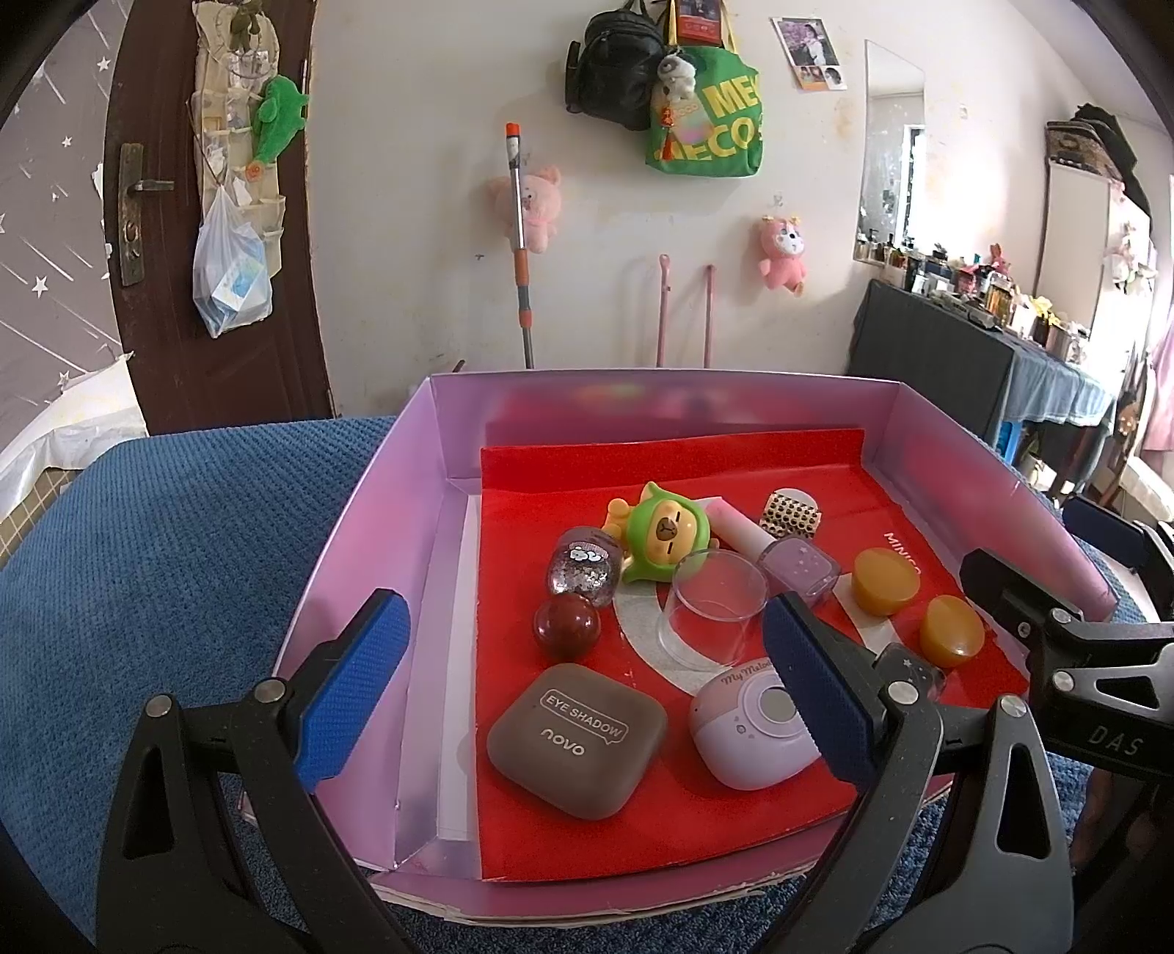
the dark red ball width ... 0.025 meters.
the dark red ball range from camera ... 0.159 meters.
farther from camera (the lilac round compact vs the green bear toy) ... The green bear toy.
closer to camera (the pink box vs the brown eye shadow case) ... The brown eye shadow case.
